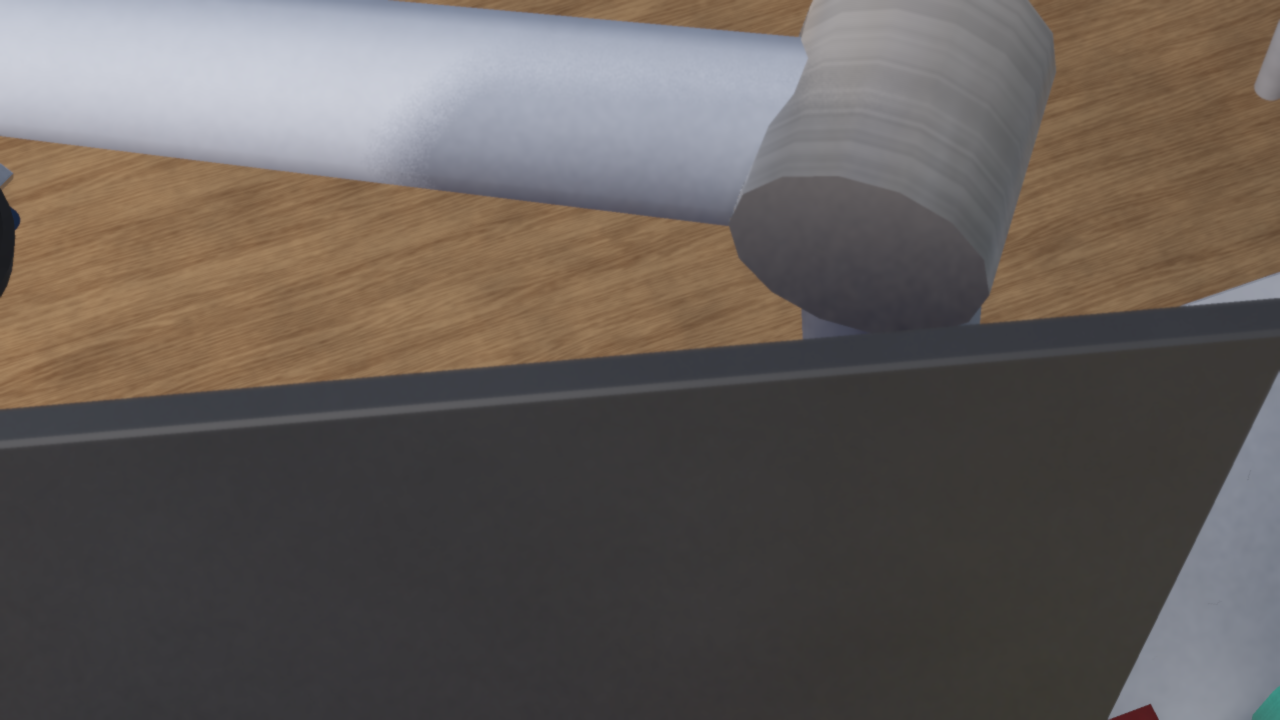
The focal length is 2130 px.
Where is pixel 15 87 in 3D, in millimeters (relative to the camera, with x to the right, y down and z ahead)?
(-178, -78, 609)

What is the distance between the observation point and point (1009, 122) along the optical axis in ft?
1.71

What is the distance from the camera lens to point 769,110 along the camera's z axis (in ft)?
1.73

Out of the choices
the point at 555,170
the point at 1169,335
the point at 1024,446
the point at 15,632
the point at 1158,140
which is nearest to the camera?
the point at 1169,335

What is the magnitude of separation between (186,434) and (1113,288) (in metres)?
1.60

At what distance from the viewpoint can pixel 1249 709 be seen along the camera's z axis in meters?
0.88

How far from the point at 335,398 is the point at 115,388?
153.3cm

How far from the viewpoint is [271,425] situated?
14.89 inches

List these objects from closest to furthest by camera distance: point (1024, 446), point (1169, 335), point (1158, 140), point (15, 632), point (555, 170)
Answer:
point (1169, 335), point (1024, 446), point (15, 632), point (555, 170), point (1158, 140)

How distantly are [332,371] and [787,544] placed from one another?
145.3 cm

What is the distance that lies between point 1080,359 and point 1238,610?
554mm

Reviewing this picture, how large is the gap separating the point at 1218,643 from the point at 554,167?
462 millimetres

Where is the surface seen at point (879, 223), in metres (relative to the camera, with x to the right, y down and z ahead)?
(0.057, -0.032, 0.508)

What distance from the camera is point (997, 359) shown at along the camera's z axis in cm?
38.2

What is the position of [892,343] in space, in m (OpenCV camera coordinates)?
(0.045, -0.003, 0.383)

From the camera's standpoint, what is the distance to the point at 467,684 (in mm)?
492

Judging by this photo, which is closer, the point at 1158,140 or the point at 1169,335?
the point at 1169,335

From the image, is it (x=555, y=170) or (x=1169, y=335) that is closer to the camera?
(x=1169, y=335)

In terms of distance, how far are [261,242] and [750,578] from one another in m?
1.53

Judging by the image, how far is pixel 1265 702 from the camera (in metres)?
0.72

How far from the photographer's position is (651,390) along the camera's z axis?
1.247 feet

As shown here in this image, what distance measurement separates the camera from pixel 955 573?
463 mm
